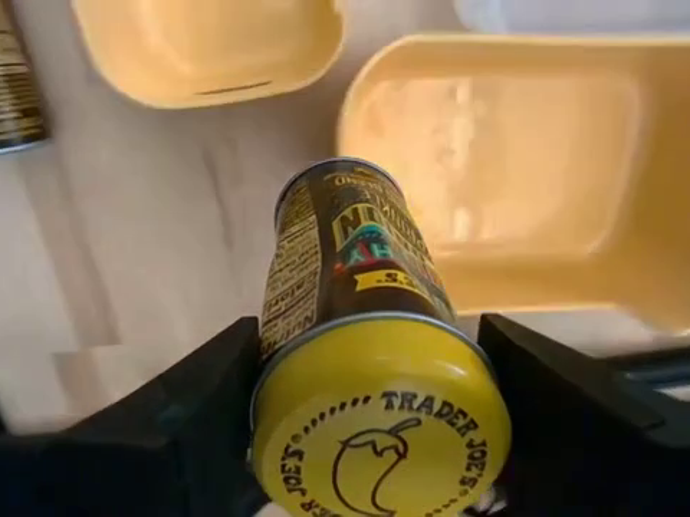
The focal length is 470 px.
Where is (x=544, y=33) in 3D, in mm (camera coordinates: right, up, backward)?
(106, 120, -254)

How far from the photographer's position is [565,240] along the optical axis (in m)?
0.304

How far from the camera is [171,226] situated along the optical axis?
273mm

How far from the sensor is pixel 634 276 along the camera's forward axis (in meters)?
0.284

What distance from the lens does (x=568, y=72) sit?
262 mm

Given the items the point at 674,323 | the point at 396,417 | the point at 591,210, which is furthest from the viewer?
the point at 591,210

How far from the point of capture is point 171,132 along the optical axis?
0.252m

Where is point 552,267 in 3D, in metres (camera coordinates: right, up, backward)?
(0.130, -0.006, -0.300)

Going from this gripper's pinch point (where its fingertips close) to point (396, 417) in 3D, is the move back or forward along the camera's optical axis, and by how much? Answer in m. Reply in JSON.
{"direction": "back", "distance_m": 0.032}

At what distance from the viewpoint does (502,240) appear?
300mm

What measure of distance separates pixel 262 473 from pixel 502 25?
25.3 centimetres

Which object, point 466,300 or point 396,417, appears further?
point 466,300

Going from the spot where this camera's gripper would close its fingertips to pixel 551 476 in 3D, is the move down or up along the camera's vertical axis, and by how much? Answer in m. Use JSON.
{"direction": "down", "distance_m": 0.018}

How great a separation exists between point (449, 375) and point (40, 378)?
32.2 centimetres

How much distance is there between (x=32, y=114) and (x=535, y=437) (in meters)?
0.242

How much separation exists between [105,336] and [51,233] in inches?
2.90

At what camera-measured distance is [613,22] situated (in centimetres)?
25.6

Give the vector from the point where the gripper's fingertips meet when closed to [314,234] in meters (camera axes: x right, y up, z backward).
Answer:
(-0.014, 0.024, -0.007)

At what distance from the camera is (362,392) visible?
0.075 metres

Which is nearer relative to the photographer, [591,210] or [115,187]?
[115,187]

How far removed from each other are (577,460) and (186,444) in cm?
5.8

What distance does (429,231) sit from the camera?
29.2 cm

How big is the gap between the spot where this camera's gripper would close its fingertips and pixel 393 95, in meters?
0.184

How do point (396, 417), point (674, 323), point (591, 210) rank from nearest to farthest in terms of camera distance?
point (396, 417) → point (674, 323) → point (591, 210)

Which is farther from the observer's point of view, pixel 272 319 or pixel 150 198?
pixel 150 198

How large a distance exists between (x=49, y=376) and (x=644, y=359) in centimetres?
41.2

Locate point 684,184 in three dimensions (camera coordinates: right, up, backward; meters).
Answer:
(0.188, 0.041, -0.265)
